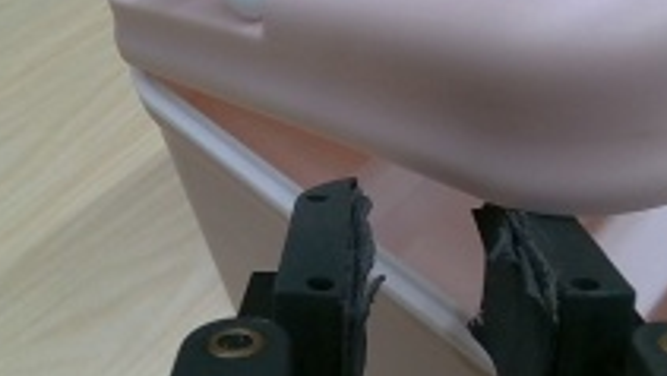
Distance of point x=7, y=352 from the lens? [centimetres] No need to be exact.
28 cm
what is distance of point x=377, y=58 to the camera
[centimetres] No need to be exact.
10 cm
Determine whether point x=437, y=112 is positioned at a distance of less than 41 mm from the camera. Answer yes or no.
No
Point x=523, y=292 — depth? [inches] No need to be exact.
3 in
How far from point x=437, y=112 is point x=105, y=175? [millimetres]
275 mm
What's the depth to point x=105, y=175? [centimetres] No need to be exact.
34 cm
